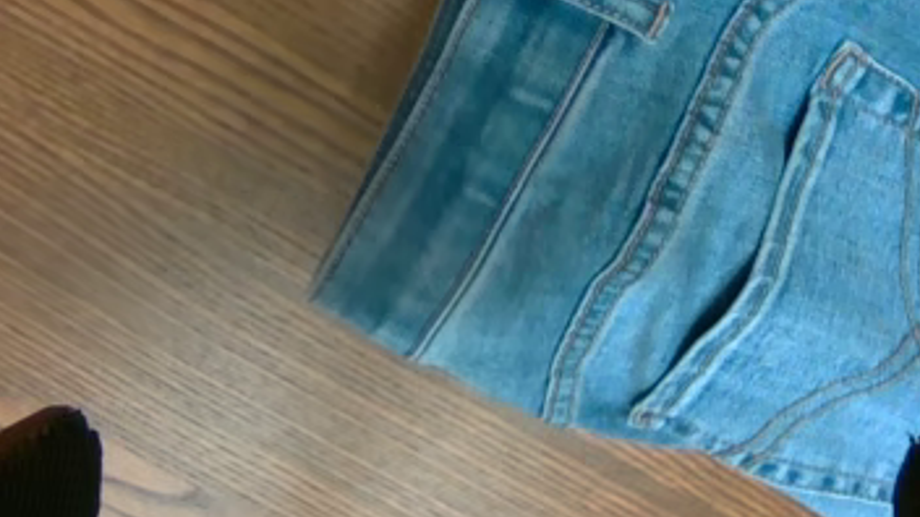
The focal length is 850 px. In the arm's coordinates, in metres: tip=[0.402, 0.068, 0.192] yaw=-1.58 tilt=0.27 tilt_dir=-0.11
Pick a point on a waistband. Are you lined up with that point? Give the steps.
Waistband: pixel (479, 134)
Spot straight below the gripper: (486, 187)
Offset right in the image ≈ -0.002 m
Offset up in the image ≈ 0.014 m
Image right, in the arm's axes = (cos(yaw), sin(yaw)) = (cos(-1.58), sin(-1.58)) = (-0.009, -1.000)
Image up, in the arm's axes = (-sin(yaw), cos(yaw)) = (1.000, -0.009)
Move = offset right · image right + offset up · image up = -0.002 · (-0.009, -1.000) + 0.014 · (1.000, -0.009) = (0.014, 0.002) m
New position = tip + move = (0.402, 0.068) + (0.014, 0.002) = (0.416, 0.070) m
Length of the move = √(0.014² + 0.002²) = 0.014 m
Lined up (within 0.02 m)? 0.014 < 0.02, so yes
